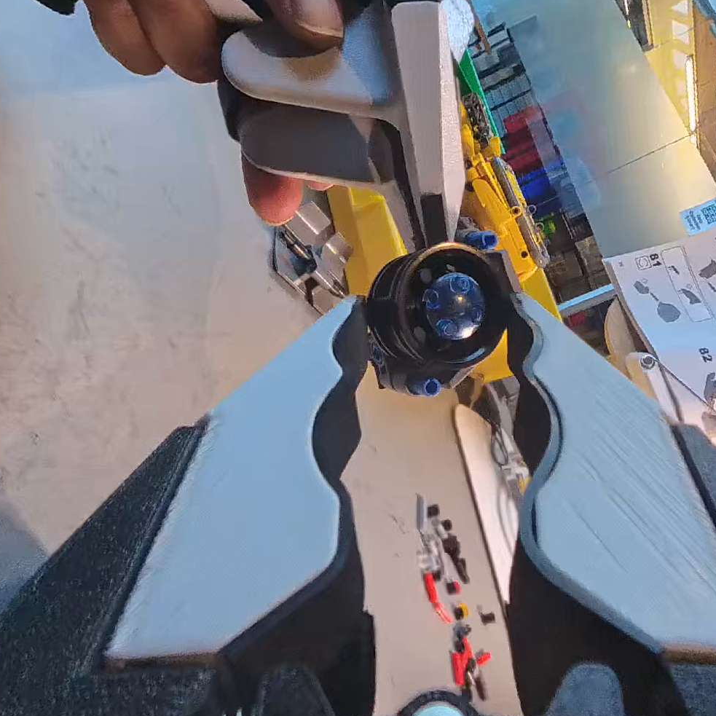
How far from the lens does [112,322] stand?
220 mm

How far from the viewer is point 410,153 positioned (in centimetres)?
15.0

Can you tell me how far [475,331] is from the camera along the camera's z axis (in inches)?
5.56

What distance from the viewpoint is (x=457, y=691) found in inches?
12.66

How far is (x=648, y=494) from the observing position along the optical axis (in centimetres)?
7.5

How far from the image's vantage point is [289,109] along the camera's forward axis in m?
0.192

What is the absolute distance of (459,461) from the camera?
47.2cm

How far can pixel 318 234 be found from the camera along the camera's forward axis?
387 millimetres

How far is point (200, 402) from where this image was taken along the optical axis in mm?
241
